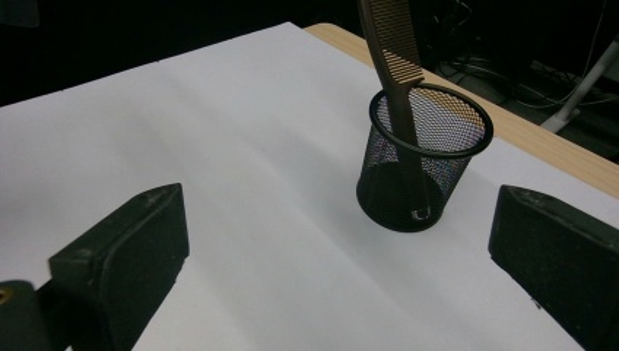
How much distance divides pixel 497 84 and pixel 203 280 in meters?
1.855

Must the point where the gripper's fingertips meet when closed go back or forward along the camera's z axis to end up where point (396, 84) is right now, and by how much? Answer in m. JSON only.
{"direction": "forward", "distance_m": 0.128}

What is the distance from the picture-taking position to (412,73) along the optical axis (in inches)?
9.70

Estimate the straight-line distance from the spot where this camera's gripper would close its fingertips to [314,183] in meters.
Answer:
0.205

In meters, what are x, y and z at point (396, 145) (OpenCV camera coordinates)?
(0.060, -0.020, 0.218)

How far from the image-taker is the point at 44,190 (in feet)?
0.985

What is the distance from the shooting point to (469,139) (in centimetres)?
24.1

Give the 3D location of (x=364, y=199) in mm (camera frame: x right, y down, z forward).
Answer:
(51, 22, 290)

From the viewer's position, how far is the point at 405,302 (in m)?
0.239

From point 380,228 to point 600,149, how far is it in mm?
1579

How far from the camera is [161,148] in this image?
344 mm

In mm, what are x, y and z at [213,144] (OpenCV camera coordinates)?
(-105, -34, 351)

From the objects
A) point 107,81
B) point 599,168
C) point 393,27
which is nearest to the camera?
point 393,27

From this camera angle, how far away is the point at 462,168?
233mm

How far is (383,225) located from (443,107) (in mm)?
113

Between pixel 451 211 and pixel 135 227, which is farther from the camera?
pixel 451 211

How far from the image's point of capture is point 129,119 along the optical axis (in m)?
0.376

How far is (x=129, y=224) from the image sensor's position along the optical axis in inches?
2.51

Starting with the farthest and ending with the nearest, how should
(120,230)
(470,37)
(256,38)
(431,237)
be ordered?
1. (470,37)
2. (256,38)
3. (431,237)
4. (120,230)

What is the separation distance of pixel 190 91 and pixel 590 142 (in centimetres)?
167.2

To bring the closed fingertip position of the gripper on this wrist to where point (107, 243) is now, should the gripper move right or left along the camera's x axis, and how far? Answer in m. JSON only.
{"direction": "left", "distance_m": 0.045}

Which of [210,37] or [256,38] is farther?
[210,37]

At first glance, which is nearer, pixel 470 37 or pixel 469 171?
pixel 469 171

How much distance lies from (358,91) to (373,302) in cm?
28.5

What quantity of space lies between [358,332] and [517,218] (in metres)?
0.179

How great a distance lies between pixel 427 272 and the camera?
0.256 meters

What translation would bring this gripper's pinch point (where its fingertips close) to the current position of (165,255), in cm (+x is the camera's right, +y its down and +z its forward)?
(-4.2, 1.2, -3.8)
